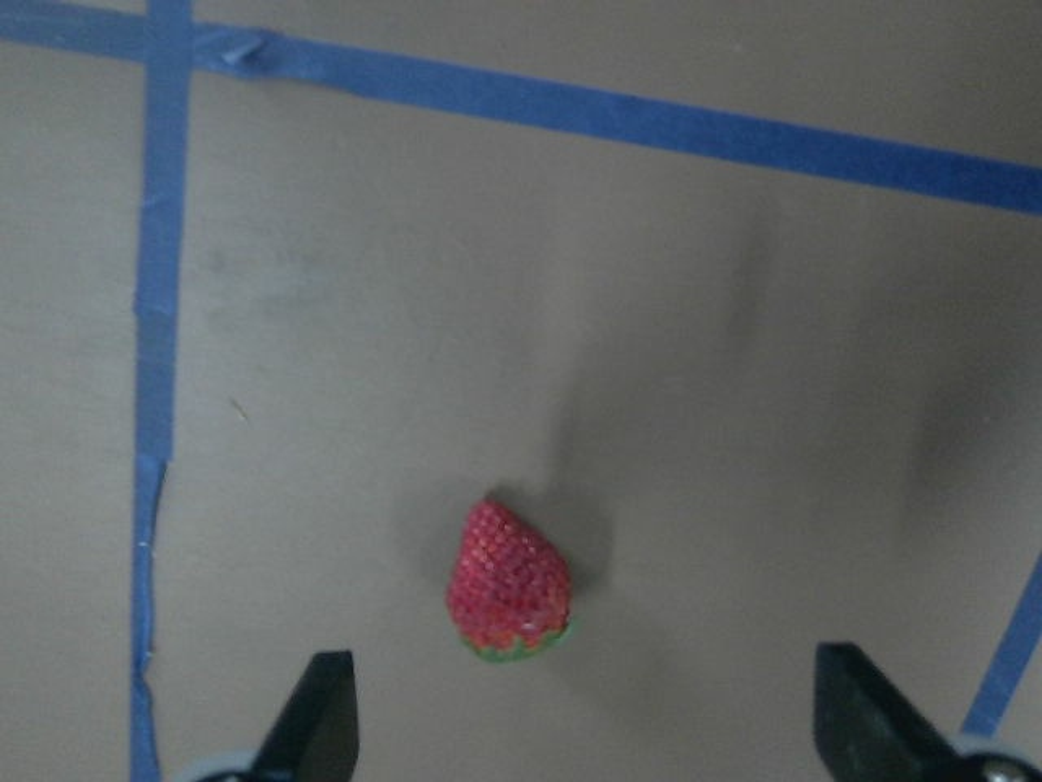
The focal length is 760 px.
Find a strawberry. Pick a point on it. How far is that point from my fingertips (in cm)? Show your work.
Where the fingertips would meet: at (580, 665), depth: about 16.0 cm
Strawberry: at (508, 595), depth: about 17.8 cm
Ahead = object depth - fingertip depth = 17.8 - 16.0 = 1.8 cm
Right of the fingertips: about -1.6 cm
Down from the fingertips: about -1.0 cm
Distance = sqrt(ahead^2 + right^2 + down^2) = sqrt(1.8^2 + (-1.6)^2 + (-1.0)^2) = 2.6 cm
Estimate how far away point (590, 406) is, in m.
0.19
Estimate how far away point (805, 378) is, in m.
0.18
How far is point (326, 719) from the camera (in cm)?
12.4
